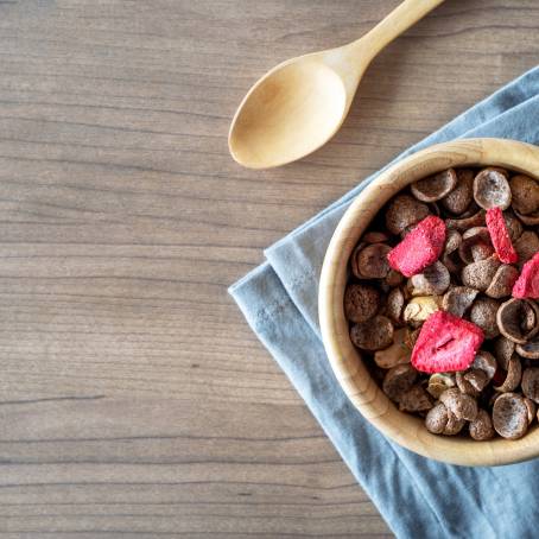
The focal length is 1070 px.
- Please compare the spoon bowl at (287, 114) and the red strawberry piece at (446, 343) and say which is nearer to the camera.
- the red strawberry piece
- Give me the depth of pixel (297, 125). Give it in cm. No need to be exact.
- 48 centimeters
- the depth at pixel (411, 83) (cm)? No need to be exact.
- 48 centimeters
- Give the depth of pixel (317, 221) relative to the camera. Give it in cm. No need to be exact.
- 47 centimeters
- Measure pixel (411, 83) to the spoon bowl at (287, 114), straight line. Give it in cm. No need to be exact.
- 6 centimeters
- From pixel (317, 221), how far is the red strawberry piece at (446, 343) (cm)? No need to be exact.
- 9 centimeters
